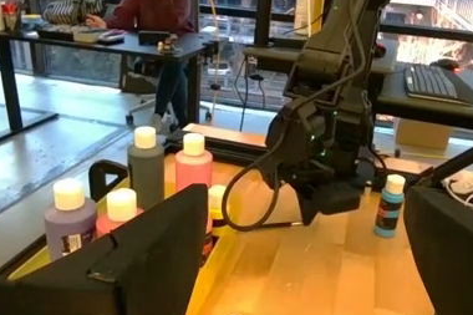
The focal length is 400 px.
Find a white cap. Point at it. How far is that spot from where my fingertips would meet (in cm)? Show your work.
Where the fingertips would meet: pixel (305, 202), depth ≈ 11.0 cm
White cap: pixel (69, 189), depth ≈ 39.0 cm
Forward = object depth − fingertip depth = 39.0 − 11.0 = 28.0 cm
Right of the fingertips ≈ -20.3 cm
Down from the fingertips ≈ 3.7 cm
Distance = √(forward² + right² + down²) = √(28.0² + (-20.3)² + 3.7²) = 34.8 cm
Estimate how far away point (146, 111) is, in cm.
346.2
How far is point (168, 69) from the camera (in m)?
2.486
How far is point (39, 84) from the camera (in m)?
3.875
